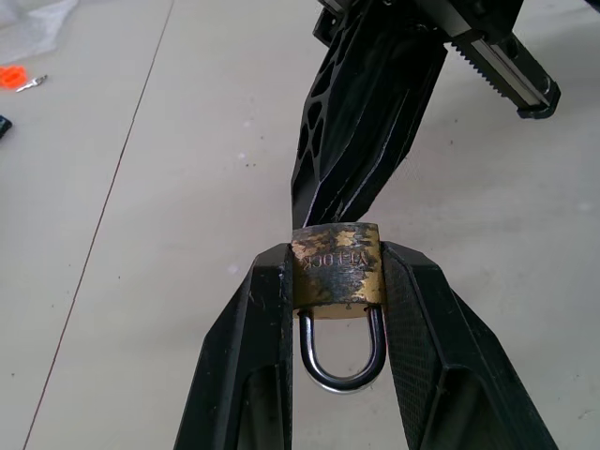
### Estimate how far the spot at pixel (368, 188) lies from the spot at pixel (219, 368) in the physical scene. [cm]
About 6.5 centimetres

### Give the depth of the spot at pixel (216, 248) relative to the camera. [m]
About 0.218 metres

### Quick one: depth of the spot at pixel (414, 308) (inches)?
About 2.7 inches

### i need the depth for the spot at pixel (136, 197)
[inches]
About 10.1 inches

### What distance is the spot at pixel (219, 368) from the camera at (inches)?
About 2.4 inches

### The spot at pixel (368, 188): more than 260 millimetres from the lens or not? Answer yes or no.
No

